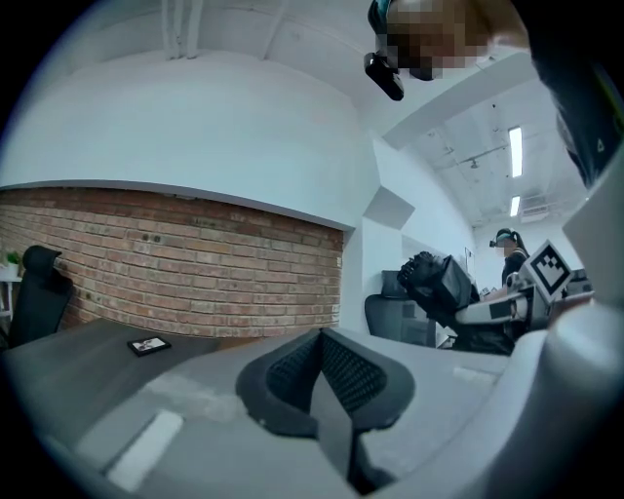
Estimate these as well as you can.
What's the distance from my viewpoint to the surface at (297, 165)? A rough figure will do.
75 cm
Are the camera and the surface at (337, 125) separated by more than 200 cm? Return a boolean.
False
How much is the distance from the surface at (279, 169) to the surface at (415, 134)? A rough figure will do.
99 cm
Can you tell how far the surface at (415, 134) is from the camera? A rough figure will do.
76 cm
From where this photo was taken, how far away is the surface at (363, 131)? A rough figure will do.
89 cm
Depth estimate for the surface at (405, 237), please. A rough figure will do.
115 cm
